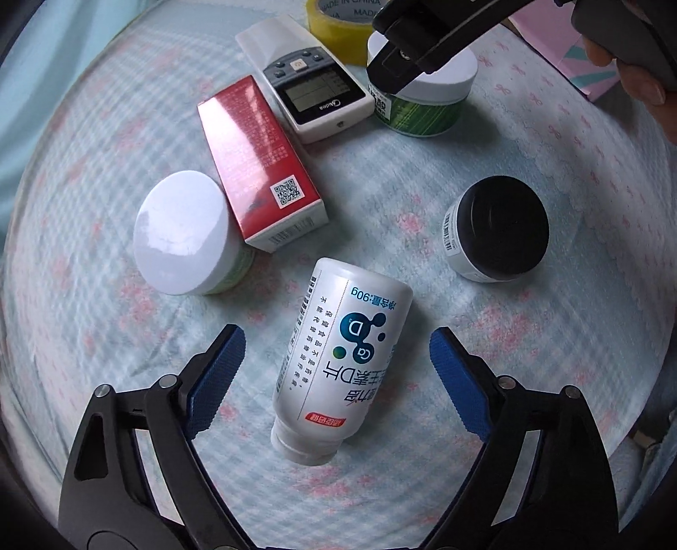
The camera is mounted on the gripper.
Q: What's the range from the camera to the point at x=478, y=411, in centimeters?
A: about 6.4cm
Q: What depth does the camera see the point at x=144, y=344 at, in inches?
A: about 7.7in
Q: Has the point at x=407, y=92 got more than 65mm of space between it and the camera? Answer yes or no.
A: yes
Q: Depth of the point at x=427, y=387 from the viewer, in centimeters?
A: about 18.4cm
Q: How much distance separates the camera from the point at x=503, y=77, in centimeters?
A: about 21.1cm
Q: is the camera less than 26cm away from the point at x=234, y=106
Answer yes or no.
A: yes
